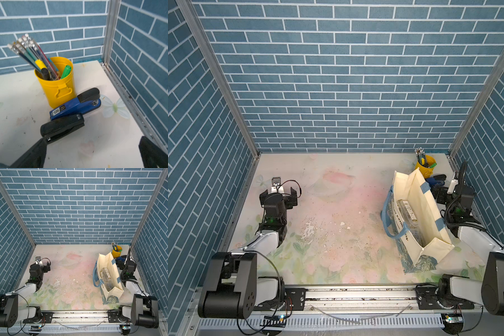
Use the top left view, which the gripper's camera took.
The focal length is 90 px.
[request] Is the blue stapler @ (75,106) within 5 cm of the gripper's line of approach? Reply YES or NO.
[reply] NO
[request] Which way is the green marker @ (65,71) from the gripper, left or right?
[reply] Left
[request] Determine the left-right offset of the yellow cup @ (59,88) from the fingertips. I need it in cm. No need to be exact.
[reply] 7 cm left
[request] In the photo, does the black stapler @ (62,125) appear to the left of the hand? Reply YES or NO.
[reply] YES
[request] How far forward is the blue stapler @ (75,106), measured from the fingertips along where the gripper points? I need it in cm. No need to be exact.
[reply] 14 cm
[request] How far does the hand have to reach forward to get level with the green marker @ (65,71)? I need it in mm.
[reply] 145 mm
